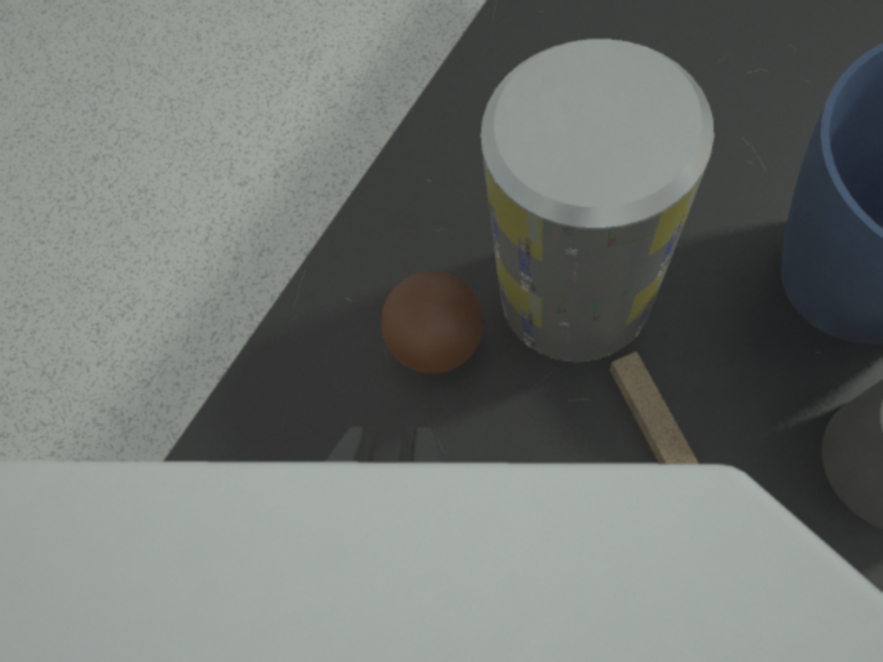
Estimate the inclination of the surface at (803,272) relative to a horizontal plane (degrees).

Approx. 78 deg.

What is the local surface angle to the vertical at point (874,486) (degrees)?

Approx. 0 deg.

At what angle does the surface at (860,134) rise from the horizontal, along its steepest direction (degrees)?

Approx. 80 deg.

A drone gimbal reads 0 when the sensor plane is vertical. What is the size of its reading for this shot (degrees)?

Approx. 67 deg.

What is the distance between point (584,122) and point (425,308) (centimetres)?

Approx. 10.0 centimetres.

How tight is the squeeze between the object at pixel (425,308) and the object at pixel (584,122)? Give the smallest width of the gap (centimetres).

Approx. 1.0 centimetres.

